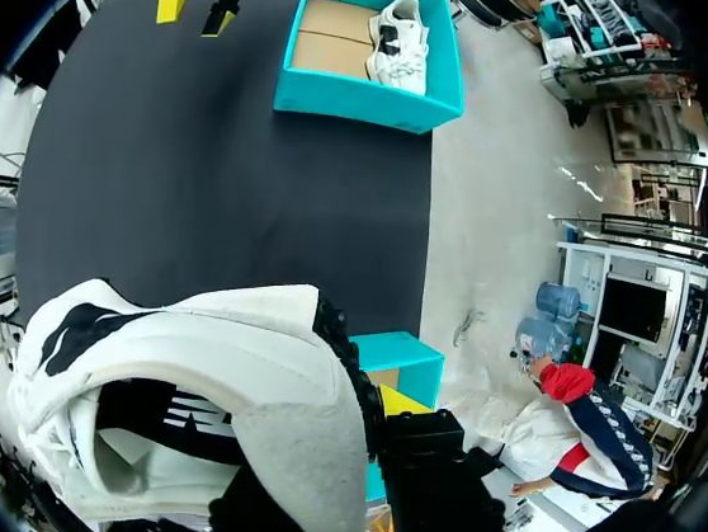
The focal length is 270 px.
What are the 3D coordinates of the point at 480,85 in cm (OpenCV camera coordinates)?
(92.3, -137.7, 149.9)

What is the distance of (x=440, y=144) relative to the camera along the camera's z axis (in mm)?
1428

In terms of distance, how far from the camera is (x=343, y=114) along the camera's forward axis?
43.3cm

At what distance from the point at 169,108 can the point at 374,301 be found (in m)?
0.549

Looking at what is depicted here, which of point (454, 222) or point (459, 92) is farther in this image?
point (454, 222)

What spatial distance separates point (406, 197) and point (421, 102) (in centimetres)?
19.8

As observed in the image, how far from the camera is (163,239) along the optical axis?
0.365m

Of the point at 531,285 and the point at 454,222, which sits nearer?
the point at 454,222

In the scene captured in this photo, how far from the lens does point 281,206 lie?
43.2 cm

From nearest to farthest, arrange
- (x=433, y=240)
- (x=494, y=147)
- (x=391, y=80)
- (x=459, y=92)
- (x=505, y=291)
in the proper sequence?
(x=459, y=92)
(x=391, y=80)
(x=433, y=240)
(x=494, y=147)
(x=505, y=291)

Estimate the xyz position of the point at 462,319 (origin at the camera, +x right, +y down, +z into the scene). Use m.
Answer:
(0.716, 0.343, 1.632)

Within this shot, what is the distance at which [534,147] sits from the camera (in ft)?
5.748

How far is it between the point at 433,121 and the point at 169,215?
0.489 meters

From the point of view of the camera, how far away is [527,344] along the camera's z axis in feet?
5.864

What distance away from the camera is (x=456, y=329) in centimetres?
162.5

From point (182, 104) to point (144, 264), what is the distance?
0.961 ft

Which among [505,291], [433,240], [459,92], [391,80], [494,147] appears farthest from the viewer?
[505,291]

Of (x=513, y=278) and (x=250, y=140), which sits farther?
(x=513, y=278)

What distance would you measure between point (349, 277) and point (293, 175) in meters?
0.208

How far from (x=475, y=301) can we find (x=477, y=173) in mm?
856

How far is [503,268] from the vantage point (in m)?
1.716

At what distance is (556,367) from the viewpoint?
2.074 ft

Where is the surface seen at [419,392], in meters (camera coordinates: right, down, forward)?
(0.127, 0.245, 0.465)
